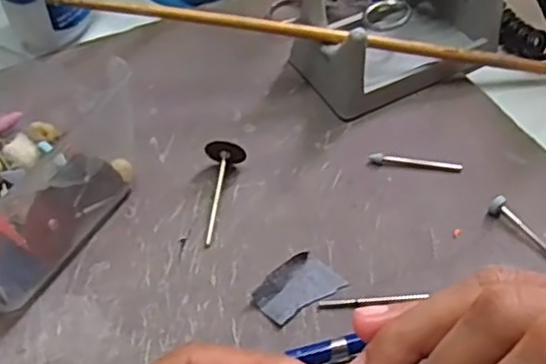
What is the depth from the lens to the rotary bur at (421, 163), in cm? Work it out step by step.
Edge pixels: (368, 159), (462, 167)
True size parallel to the image plane ~ 4.3 cm
Size in the image = sqrt((462 - 368)**2 + (167 - 159)**2) = 94 px
Focal length ~ 670 px
Depth = focal length * true size / size in the image = 670 * 4.3 / 94 = 30.6 cm
